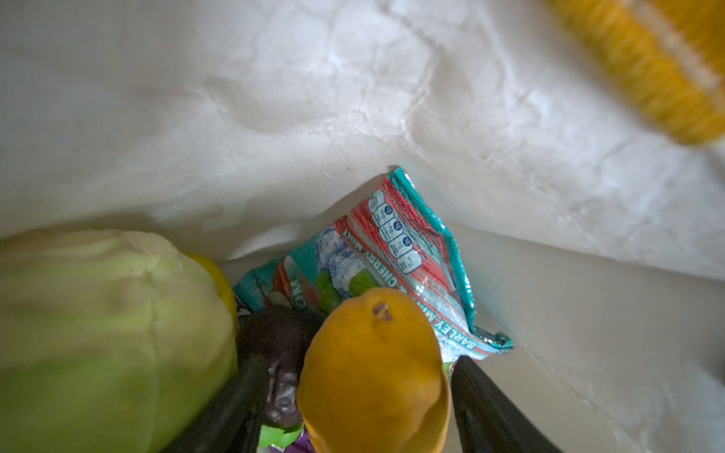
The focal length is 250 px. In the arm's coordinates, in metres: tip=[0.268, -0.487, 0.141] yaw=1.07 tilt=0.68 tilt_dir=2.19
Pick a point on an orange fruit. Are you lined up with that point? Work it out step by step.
Orange fruit: pixel (374, 392)
Spot straight below the gripper: (357, 373)
Error right in the picture ≈ 0.001 m
Error up in the picture ≈ -0.003 m
Picture right, in the arm's axes = (cos(yaw), sin(yaw)) = (cos(1.07), sin(1.07)) = (0.480, 0.877)
Picture up, in the arm's axes = (-sin(yaw), cos(yaw)) = (-0.877, 0.480)
Move = error right × picture right + error up × picture up = 0.001 × (0.480, 0.877) + (-0.003) × (-0.877, 0.480) = (0.003, -0.001) m
Goal = tip + move = (0.268, -0.487) + (0.003, -0.001) = (0.271, -0.488) m
Distance to move = √(0.003² + (-0.001)²) = 0.003 m
Lined up (within 0.02 m)? 0.003 < 0.02, so yes
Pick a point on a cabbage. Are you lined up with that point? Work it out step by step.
Cabbage: pixel (119, 351)
Spot straight below the gripper: (357, 373)
Error right in the picture ≈ -0.068 m
Error up in the picture ≈ 0.016 m
Picture right, in the arm's axes = (cos(yaw), sin(yaw)) = (cos(1.07), sin(1.07)) = (0.480, 0.877)
Picture up, in the arm's axes = (-sin(yaw), cos(yaw)) = (-0.877, 0.480)
Move = error right × picture right + error up × picture up = -0.068 × (0.480, 0.877) + 0.016 × (-0.877, 0.480) = (-0.047, -0.052) m
Goal = tip + move = (0.268, -0.487) + (-0.047, -0.052) = (0.221, -0.539) m
Distance to move = √((-0.047)² + (-0.052)²) = 0.070 m
Lined up (within 0.02 m)? 0.070 ≥ 0.02, so no
